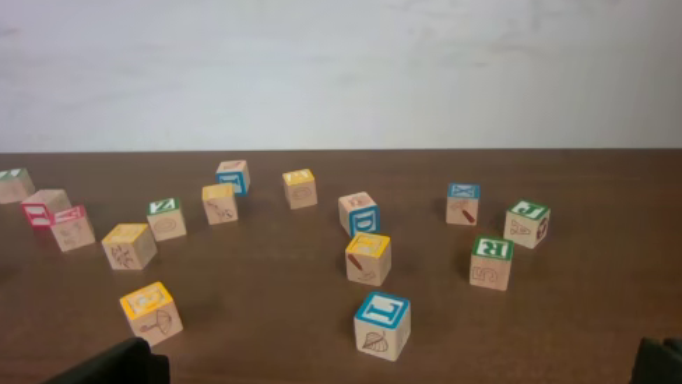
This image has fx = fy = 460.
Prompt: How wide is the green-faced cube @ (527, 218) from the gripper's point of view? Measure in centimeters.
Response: 4.0 centimeters

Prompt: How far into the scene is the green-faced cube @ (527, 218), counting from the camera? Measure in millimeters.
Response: 424 millimeters

